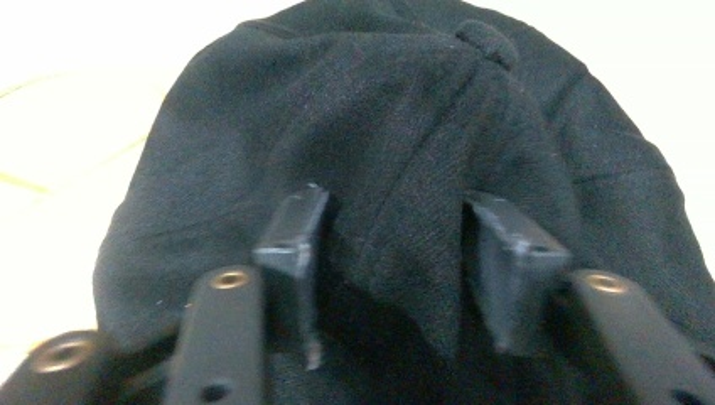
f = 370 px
How far into the scene is point (559, 34), counting from the camera? Answer: Looks like 22.9 centimetres.
Is point (624, 81) less than 10 centimetres from the camera? Answer: No
Is point (32, 100) located more distant from the camera compared to point (27, 230)? Answer: Yes
How far off is point (110, 130) from whoever took this picture? Answer: I'd estimate 22.7 centimetres.
What's the depth of point (651, 107) in this frame? Answer: 21.1 centimetres.
Does point (698, 113) lie beyond 39 centimetres of the camera? Answer: No
